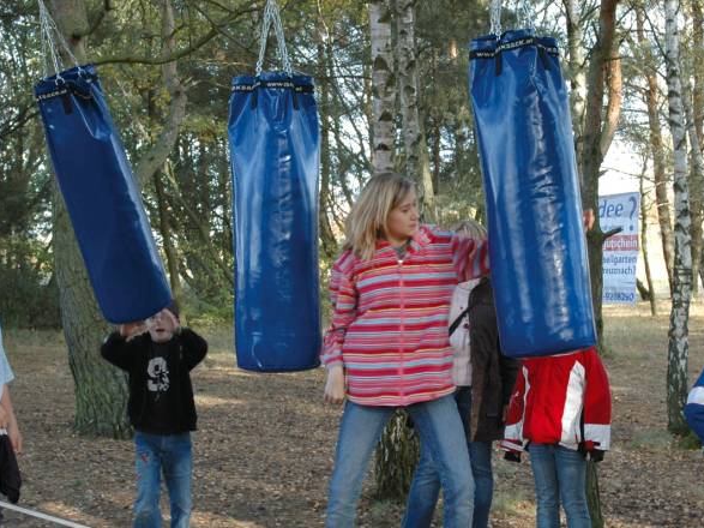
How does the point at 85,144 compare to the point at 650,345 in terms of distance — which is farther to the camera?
the point at 650,345

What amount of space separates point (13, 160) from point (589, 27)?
11163 mm

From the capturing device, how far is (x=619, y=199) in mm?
17084

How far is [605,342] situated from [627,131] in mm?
9938

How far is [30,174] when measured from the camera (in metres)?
18.2

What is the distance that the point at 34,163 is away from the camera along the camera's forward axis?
18.2 meters

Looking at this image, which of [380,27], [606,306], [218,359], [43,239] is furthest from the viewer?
[606,306]

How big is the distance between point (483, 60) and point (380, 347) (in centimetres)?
118

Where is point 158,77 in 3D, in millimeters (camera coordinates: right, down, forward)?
(-3229, -3121, 15271)

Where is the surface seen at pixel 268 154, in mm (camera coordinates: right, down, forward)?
(-354, -464, 3846)

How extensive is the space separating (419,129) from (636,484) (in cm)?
307

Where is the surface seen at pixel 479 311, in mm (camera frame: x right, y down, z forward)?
(599, 223, 4260)

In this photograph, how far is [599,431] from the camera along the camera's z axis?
3883mm

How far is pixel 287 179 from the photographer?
12.6 feet

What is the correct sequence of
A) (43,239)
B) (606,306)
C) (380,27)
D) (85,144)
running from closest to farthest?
(85,144), (380,27), (43,239), (606,306)

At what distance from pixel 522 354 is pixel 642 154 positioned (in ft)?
76.2

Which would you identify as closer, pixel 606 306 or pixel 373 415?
pixel 373 415

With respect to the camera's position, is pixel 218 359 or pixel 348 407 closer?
pixel 348 407

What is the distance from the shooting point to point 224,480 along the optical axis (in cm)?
694

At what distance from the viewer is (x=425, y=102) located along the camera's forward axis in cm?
1887

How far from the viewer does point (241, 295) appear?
387 centimetres

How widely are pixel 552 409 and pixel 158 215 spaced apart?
16.9 metres

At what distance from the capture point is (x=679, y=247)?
815 centimetres
